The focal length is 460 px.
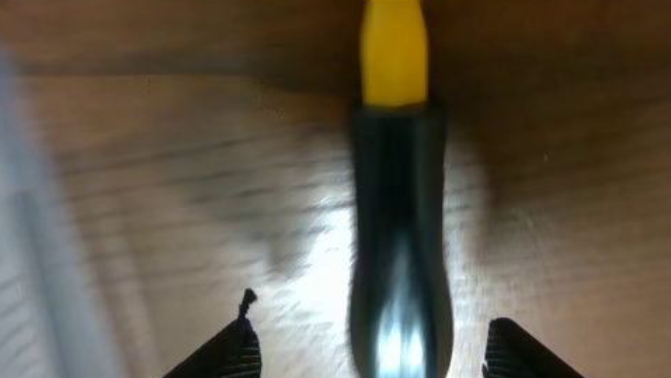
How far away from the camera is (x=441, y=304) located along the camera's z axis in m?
0.093

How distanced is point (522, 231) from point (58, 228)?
4.29 inches

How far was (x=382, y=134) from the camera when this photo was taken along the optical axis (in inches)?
3.07

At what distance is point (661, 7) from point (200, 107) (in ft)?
0.299

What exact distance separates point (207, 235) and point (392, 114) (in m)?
0.057

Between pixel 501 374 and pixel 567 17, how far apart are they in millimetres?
68

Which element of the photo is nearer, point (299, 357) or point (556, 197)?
point (556, 197)

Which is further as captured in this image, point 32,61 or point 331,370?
point 331,370

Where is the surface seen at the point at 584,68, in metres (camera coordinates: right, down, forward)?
(0.049, -0.024, 0.085)

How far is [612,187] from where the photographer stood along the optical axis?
95 millimetres

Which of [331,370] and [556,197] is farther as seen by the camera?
[331,370]

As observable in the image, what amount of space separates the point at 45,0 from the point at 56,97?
0.019 m

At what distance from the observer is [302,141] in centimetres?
9.7

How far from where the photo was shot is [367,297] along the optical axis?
0.093 meters

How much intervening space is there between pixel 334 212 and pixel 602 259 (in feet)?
0.210

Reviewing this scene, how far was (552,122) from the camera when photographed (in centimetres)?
9.0

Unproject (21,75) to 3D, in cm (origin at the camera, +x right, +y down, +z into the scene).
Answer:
(-6.3, -2.3, 9.7)

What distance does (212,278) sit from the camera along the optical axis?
4.52 inches

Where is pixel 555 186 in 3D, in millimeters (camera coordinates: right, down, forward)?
(48, -1, 96)

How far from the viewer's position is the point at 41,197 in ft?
0.358

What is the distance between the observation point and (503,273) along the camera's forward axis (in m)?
0.107
